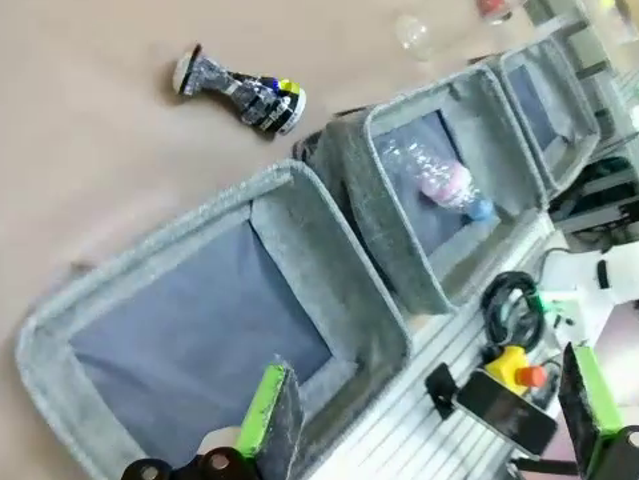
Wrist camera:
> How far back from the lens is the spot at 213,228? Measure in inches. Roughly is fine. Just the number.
17
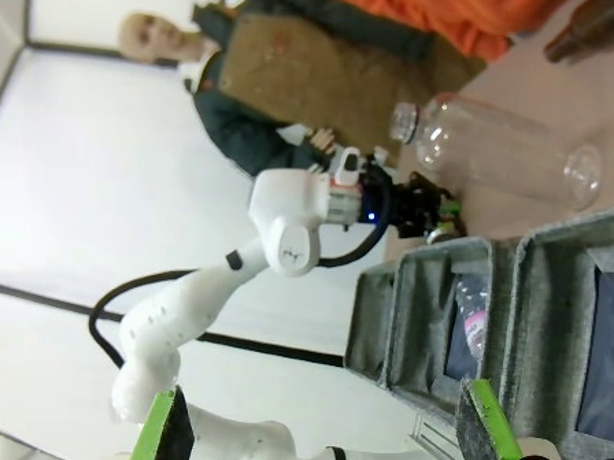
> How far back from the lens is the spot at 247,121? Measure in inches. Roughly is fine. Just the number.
56
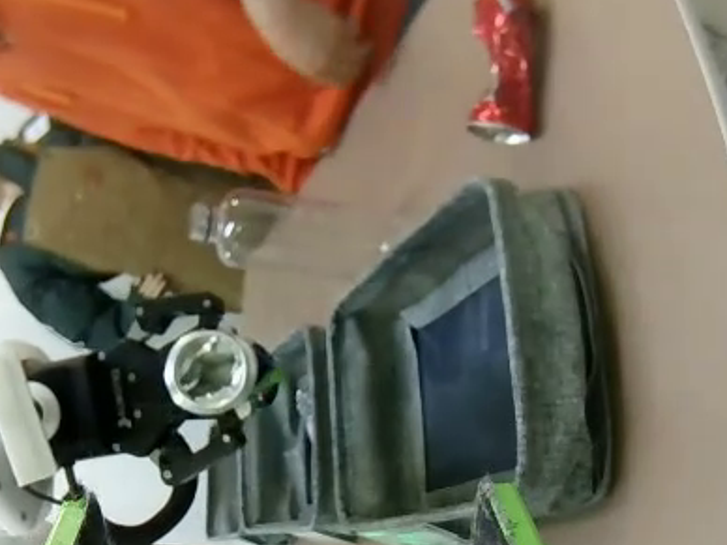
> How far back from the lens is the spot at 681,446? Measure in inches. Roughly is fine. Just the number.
14
